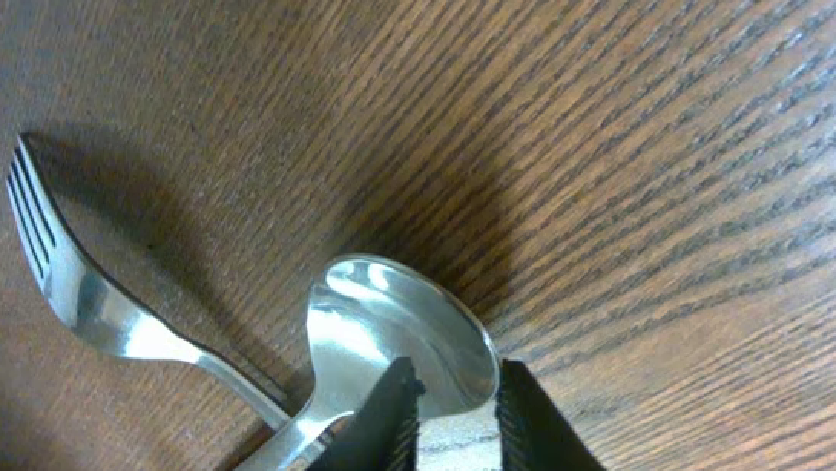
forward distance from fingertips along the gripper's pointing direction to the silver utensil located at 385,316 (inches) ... 0.4
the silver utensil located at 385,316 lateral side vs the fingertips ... left
